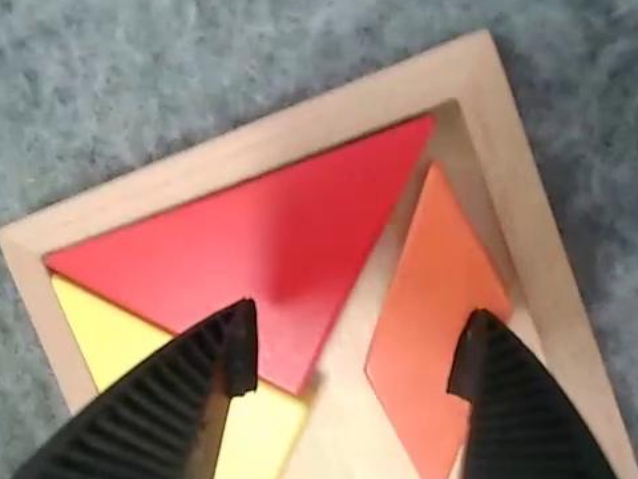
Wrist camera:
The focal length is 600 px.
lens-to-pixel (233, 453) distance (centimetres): 14.4
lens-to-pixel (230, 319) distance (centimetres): 11.6
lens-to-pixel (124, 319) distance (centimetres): 14.1
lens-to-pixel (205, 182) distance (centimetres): 13.0
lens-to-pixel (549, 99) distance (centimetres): 11.9
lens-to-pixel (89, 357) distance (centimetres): 14.5
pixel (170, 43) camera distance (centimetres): 13.0
